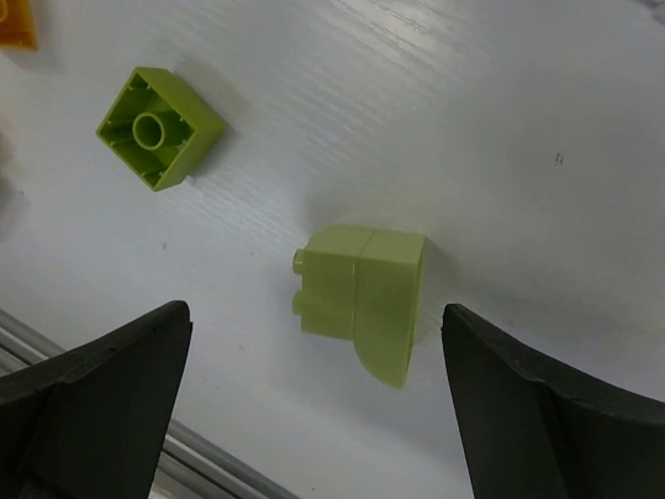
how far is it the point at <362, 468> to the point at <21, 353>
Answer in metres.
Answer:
0.191 metres
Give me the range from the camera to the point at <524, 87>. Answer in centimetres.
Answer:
15.7 centimetres
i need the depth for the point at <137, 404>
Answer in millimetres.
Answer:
109 millimetres
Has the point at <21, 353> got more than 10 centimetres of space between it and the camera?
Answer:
Yes
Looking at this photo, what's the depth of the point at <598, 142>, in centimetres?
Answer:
15.6 centimetres
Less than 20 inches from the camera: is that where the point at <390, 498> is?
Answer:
Yes
